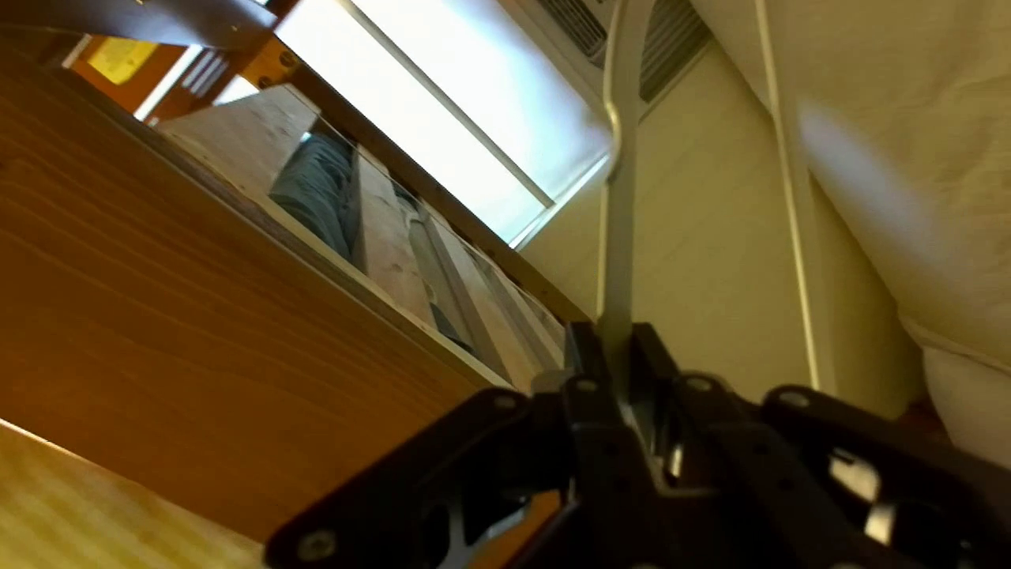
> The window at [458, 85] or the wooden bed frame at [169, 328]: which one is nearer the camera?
Of the window at [458, 85] and the wooden bed frame at [169, 328], the one in front from the camera's view is the wooden bed frame.
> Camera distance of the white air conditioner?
From the lens, the white air conditioner is about 113.1 centimeters away.
